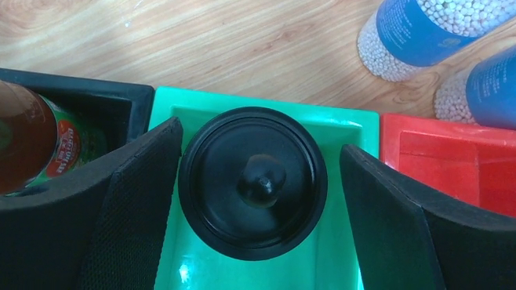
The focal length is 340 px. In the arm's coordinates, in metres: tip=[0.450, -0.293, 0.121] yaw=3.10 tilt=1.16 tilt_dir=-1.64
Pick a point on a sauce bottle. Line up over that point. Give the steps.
Sauce bottle: pixel (5, 141)
Where the gripper would land: (259, 147)
Gap right in the picture ≈ -0.101 m
Gap up in the picture ≈ -0.002 m
Picture right, in the arm's axes = (cos(yaw), sin(yaw)) = (cos(3.10), sin(3.10)) = (-0.999, 0.042)
Picture up, in the arm's axes = (-sin(yaw), cos(yaw)) = (-0.042, -0.999)
Move = gap right · picture right + gap up · picture up = -0.101 · (-0.999, 0.042) + (-0.002) · (-0.042, -0.999) = (0.101, -0.002) m
New position = tip + move = (0.450, -0.293) + (0.101, -0.002) = (0.551, -0.295) m
Length of the move = √(0.101² + (-0.002)²) = 0.101 m
Already lined up (within 0.02 m)? 0.101 ≥ 0.02, so no
